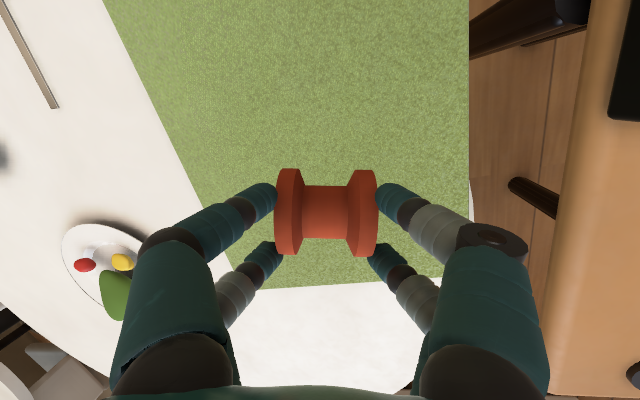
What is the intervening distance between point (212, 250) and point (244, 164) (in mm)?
293

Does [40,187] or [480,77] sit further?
[480,77]

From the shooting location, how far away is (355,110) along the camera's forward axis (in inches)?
11.64

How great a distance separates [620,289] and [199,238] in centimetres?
47.2

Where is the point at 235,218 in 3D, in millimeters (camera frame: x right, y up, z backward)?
(-33, -7, -90)

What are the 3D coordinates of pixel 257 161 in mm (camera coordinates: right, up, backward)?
(-95, 58, -347)

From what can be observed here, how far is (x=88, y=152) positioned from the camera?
1.313 feet

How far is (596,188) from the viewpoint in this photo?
24.4cm

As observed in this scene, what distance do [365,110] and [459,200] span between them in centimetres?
18.2

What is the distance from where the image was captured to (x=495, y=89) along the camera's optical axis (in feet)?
2.88

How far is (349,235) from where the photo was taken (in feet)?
0.41

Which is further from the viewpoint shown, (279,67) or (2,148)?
(2,148)

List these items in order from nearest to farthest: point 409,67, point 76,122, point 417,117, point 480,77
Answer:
point 409,67 → point 417,117 → point 76,122 → point 480,77

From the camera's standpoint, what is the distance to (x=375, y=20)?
254 mm

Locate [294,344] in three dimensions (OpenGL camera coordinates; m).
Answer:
(-0.059, -0.335, -0.531)

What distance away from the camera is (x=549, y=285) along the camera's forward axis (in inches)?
12.73

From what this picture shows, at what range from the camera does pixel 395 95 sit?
0.923 ft

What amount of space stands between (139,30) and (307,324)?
0.57 m

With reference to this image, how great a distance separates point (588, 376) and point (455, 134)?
43.1cm

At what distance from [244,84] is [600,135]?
396 mm

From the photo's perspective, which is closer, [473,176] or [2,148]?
[2,148]

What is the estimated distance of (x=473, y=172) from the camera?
101.4 centimetres

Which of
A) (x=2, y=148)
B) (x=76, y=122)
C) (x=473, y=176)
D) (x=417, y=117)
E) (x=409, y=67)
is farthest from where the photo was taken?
(x=473, y=176)
